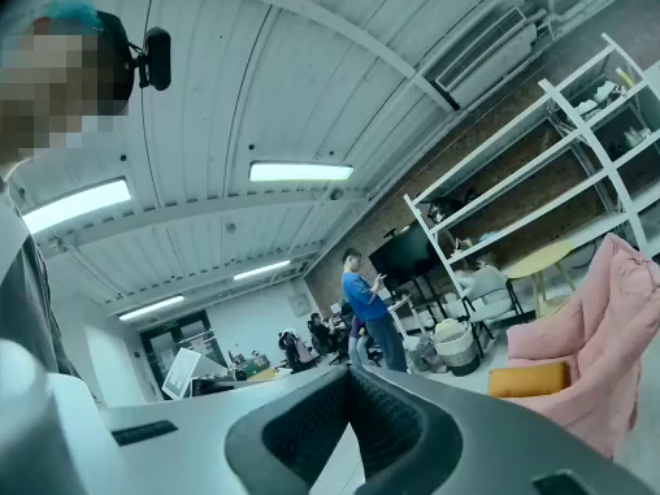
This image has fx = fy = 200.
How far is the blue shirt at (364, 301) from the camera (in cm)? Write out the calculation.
Actual span ~ 51.0 cm
Opposite edges: (343, 276), (377, 317)
Span in the image = sqrt((377 - 343)**2 + (317 - 276)**2) = 53 px
Depth = focal length * actual span / span in the image = 200 * 51.0 / 53 = 192.5 cm
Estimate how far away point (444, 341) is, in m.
1.960
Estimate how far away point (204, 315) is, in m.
4.582
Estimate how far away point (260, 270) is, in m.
3.909
